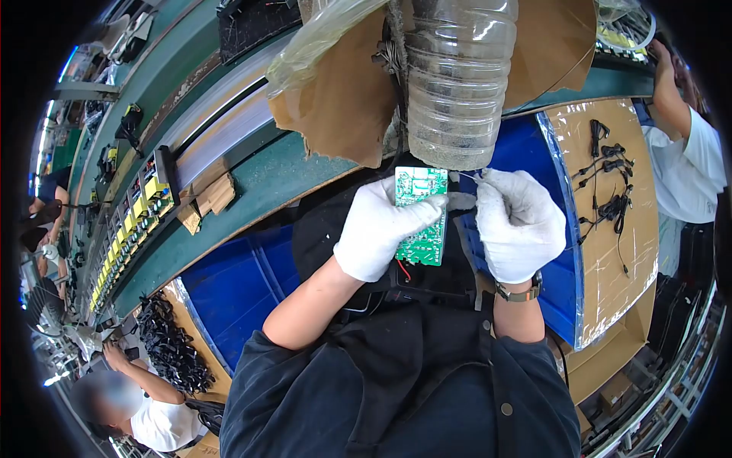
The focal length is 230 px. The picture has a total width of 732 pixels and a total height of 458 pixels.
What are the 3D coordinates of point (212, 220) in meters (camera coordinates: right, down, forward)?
(-0.250, -0.037, 0.290)

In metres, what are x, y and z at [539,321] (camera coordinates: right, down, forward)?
(0.248, 0.119, 0.280)

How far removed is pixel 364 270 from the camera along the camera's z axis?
0.709 feet

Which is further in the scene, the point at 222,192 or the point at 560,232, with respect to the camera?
the point at 222,192

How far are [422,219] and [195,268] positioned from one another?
19.97 inches

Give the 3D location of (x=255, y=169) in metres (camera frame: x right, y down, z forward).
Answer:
(-0.163, -0.101, 0.271)

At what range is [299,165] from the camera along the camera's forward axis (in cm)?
26.9

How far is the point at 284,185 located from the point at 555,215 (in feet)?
0.952

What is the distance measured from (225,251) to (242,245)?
0.082 meters

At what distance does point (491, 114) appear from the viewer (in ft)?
0.353

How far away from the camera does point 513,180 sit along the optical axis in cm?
13.9

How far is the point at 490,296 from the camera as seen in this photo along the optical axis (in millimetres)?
312

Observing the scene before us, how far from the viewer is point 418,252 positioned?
0.209m

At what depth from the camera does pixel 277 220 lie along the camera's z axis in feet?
2.589

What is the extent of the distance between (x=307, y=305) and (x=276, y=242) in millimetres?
570

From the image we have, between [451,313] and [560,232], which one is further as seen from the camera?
[451,313]

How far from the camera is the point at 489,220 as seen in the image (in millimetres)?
156

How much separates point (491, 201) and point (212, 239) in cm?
36.5

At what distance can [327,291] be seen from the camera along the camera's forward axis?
0.834ft

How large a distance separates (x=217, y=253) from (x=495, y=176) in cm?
61.7
